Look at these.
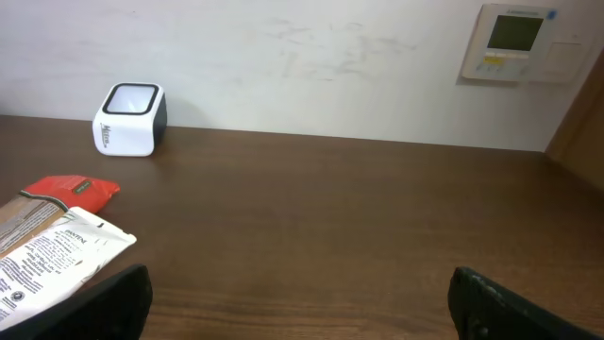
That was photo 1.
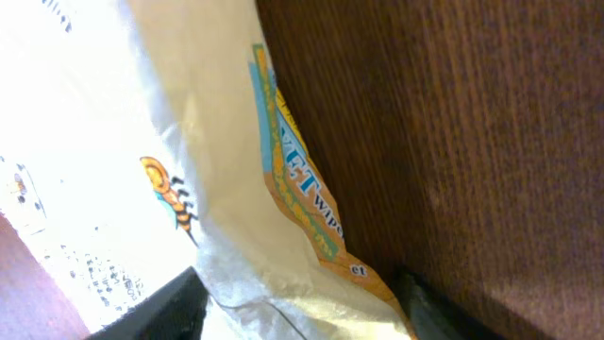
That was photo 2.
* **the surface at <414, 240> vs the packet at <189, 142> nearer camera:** packet at <189, 142>
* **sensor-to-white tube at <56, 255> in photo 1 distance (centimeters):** 28.6
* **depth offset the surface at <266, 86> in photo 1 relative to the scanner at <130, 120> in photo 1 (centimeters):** 11.2
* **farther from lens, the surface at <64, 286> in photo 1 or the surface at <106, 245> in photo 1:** surface at <106, 245> in photo 1
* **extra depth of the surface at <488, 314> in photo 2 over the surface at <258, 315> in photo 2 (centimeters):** 2.5
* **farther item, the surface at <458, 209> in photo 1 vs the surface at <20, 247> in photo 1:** surface at <458, 209> in photo 1
